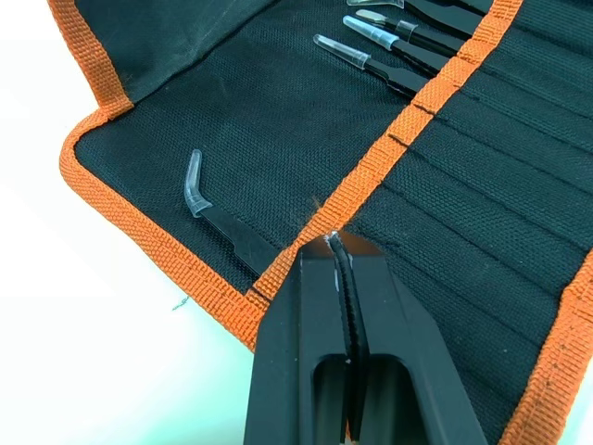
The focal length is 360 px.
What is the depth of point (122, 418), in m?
0.100
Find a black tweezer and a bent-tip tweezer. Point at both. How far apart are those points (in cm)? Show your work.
Black tweezer: pixel (456, 20), depth: about 14.2 cm
Bent-tip tweezer: pixel (427, 60), depth: about 13.7 cm
Offset across the image: about 2.3 cm
Depth offset = 14.2 - 13.7 = 0.5 cm
Total distance = sqrt(offset across the image^2 + depth offset^2) = sqrt(2.3^2 + 0.5^2) = 2.4 cm
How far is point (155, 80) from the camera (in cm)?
14.2
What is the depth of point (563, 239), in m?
0.101
